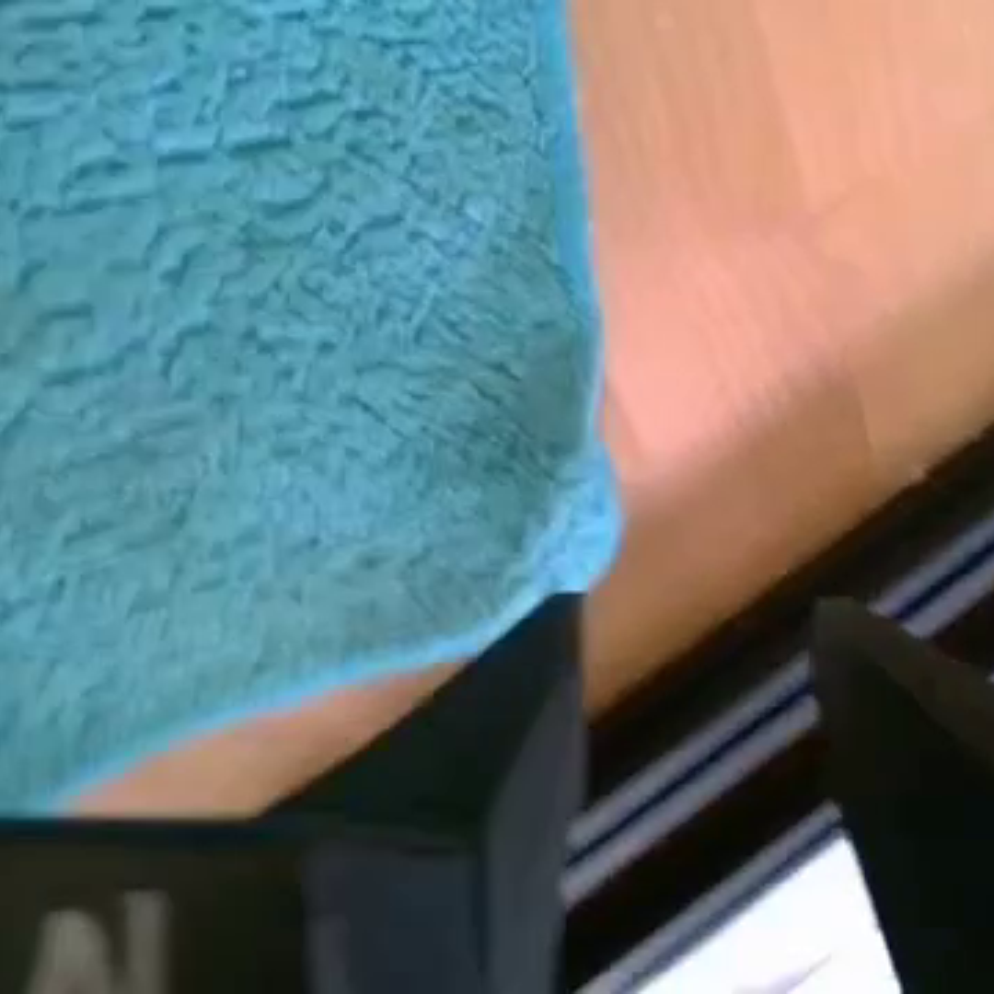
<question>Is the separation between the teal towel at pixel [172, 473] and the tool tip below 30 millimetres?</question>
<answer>nope</answer>
